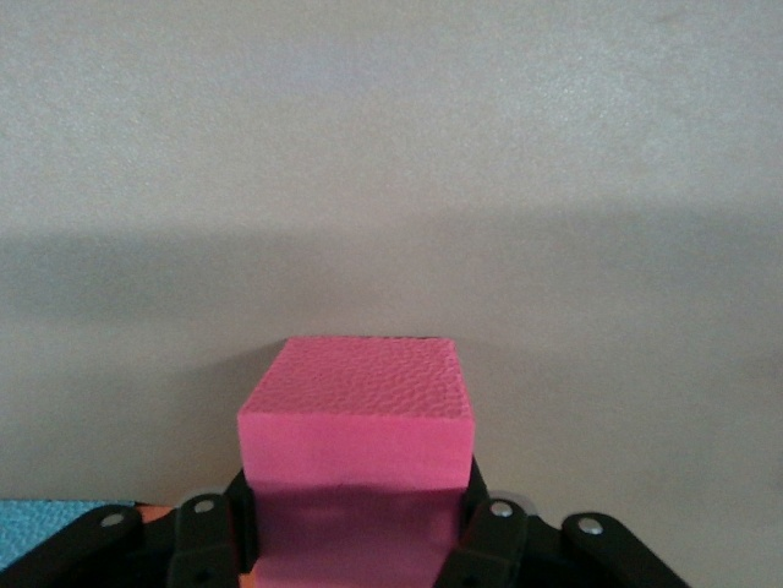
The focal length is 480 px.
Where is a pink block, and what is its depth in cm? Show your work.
Location: (357, 423)
Edge pixels: (242, 462), (470, 462)
Size in the image = 470 − 242 = 228 px
Physical size ≈ 5.8 cm
Depth = focal length × physical size ÷ size in the image = 480 × 5.8 ÷ 228 = 12.2 cm
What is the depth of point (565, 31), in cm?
15.2
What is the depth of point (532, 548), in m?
0.107
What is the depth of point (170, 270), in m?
0.164
